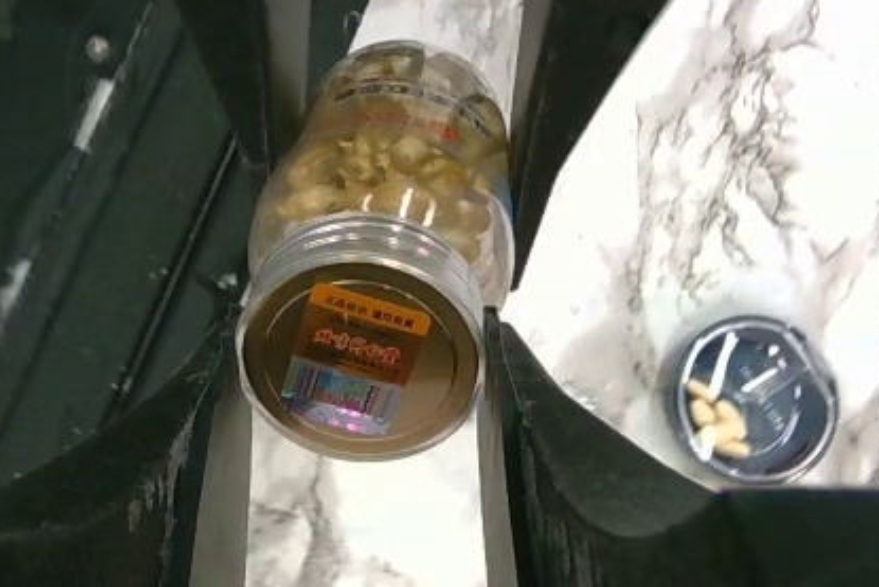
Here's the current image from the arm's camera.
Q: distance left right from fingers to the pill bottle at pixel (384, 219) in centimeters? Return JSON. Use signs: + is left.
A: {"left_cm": -0.3}
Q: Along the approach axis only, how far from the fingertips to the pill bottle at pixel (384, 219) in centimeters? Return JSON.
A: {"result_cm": 0.9}
